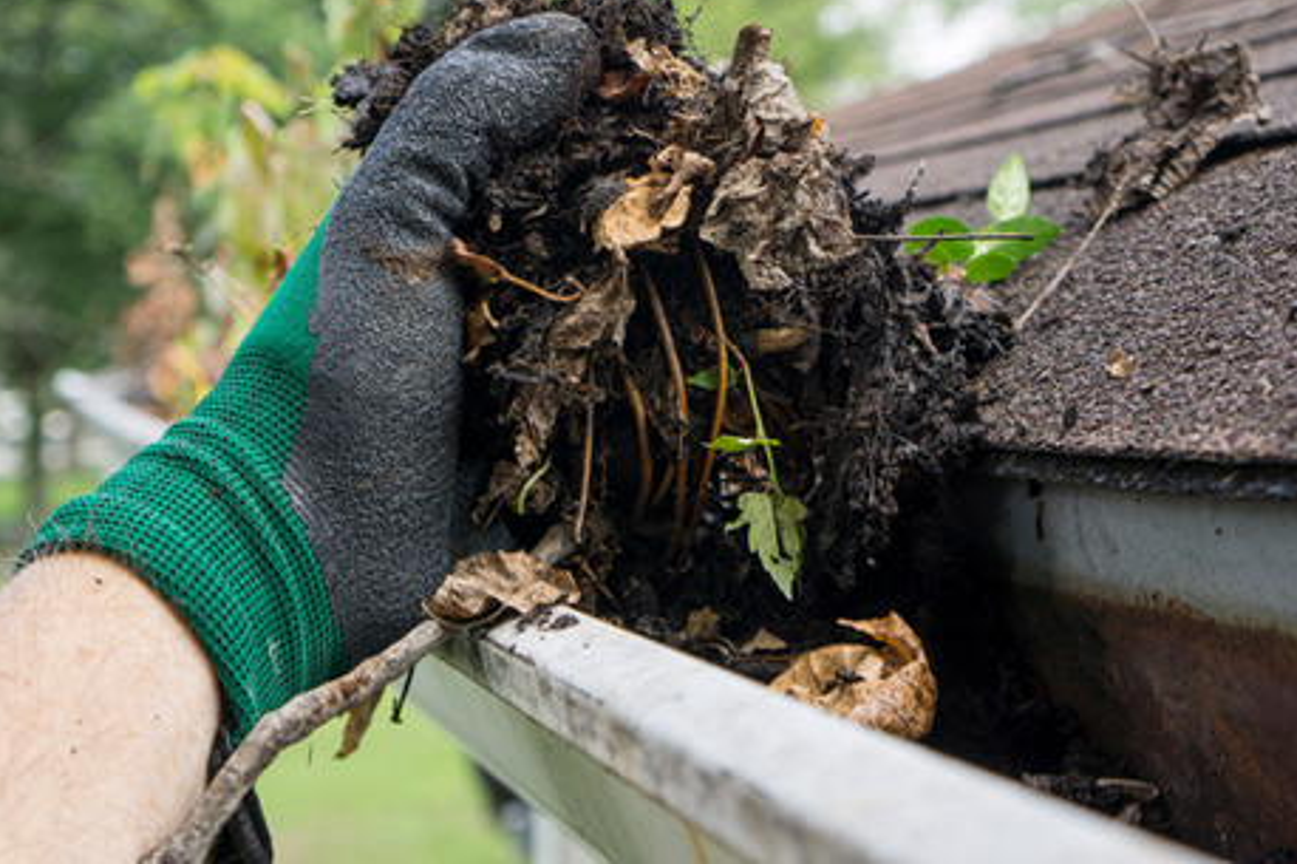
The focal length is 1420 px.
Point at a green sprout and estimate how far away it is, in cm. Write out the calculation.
Pixel: (766, 502)
Edge pixels: (732, 347), (794, 596)
Span in pixels = √((794 - 732)² + (596 - 347)²) = 257 px
Real span ≈ 6.1 cm
Depth = focal length × real span / span in pixels = 1420 × 6.1 / 257 = 33.7 cm
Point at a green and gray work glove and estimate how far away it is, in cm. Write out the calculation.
Pixel: (335, 400)
Edge pixels: (233, 735), (539, 15)
Span in pixels = √((539 - 233)² + (735 - 15)²) = 782 px
Real span ≈ 19.0 cm
Depth = focal length × real span / span in pixels = 1420 × 19.0 / 782 = 34.5 cm
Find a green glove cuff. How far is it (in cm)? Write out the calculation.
Pixel: (230, 519)
Edge pixels: (236, 740), (321, 230)
Span in pixels = √((321 - 236)² + (740 - 230)²) = 517 px
Real span ≈ 12.1 cm
Depth = focal length × real span / span in pixels = 1420 × 12.1 / 517 = 33.2 cm
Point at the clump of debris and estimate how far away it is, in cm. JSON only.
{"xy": [698, 335], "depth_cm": 35.3}
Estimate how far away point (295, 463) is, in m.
0.34
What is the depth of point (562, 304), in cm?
34.5
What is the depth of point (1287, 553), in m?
0.26
